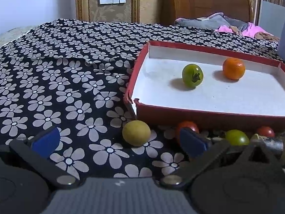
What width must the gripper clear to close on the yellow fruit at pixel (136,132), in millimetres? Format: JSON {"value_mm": 26}
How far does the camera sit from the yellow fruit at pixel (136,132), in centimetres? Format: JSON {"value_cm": 16.5}
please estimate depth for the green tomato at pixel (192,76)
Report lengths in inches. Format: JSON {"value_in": 9.7}
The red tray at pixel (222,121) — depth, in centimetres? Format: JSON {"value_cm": 17.0}
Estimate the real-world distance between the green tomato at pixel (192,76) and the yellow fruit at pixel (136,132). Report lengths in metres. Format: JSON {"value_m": 0.133}
